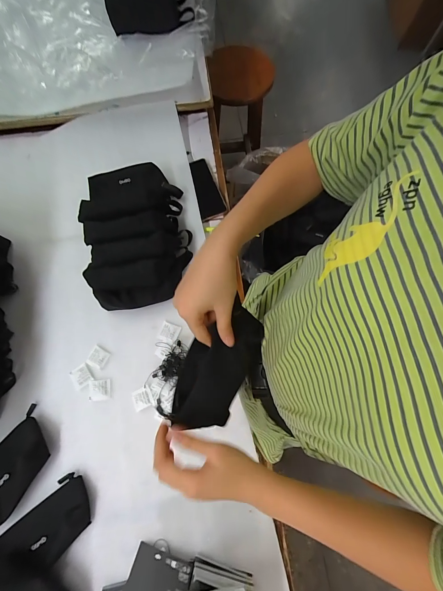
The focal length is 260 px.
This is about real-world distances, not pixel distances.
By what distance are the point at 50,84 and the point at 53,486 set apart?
88.1cm

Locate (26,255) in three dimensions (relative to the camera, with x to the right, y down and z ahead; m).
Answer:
(-0.451, -0.093, 0.605)

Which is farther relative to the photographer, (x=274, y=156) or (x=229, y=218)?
(x=274, y=156)

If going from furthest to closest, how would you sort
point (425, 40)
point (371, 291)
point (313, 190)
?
point (425, 40) > point (313, 190) > point (371, 291)

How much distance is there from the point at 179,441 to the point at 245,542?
0.326 meters

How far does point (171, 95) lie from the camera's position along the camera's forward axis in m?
0.634

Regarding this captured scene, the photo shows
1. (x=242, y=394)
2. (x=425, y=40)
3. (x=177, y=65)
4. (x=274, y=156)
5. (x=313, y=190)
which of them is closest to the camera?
(x=313, y=190)

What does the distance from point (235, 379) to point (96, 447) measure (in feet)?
1.124

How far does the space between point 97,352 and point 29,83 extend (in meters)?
0.695

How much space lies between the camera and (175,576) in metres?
0.426

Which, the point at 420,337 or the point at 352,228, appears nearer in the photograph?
the point at 420,337

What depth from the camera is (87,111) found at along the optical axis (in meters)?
0.652

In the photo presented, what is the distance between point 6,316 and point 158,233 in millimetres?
388

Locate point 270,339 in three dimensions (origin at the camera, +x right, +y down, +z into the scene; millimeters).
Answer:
(64, 57, 342)

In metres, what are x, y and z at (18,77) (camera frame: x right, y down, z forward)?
(-0.523, -0.563, 0.675)

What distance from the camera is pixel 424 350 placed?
0.583 ft

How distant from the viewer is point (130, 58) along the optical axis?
629mm

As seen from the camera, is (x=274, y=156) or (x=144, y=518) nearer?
(x=144, y=518)

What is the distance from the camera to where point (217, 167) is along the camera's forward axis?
0.664 meters

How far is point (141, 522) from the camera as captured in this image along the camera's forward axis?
1.539 feet

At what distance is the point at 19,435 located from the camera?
493 millimetres

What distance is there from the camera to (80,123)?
64.8 centimetres

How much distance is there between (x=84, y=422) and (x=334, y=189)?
596 millimetres
